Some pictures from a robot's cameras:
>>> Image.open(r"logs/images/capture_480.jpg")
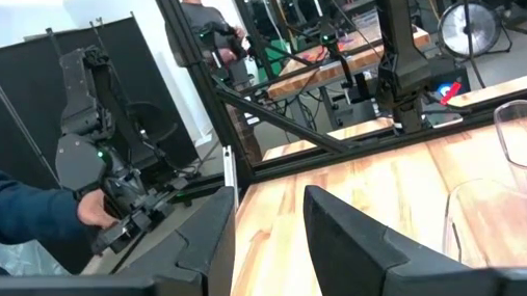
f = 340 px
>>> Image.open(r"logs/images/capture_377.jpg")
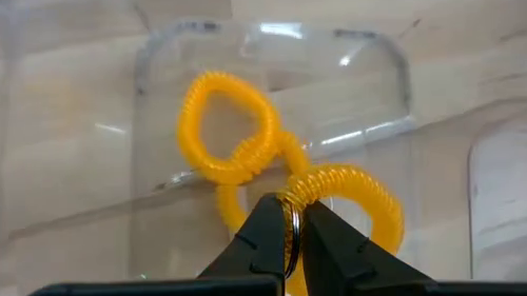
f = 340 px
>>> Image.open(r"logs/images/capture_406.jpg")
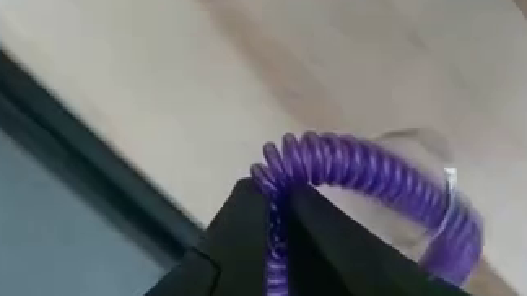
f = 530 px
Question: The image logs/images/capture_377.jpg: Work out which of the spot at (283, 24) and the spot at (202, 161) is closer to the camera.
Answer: the spot at (202, 161)

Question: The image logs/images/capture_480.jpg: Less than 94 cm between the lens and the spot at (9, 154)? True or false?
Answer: false

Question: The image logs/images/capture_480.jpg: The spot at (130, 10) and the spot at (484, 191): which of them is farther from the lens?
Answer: the spot at (130, 10)

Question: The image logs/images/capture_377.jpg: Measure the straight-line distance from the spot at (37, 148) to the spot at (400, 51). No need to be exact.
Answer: 20 cm

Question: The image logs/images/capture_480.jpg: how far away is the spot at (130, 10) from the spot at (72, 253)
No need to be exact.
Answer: 245 cm

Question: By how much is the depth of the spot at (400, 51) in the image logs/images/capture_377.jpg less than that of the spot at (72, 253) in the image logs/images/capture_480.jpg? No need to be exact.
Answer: 219 cm

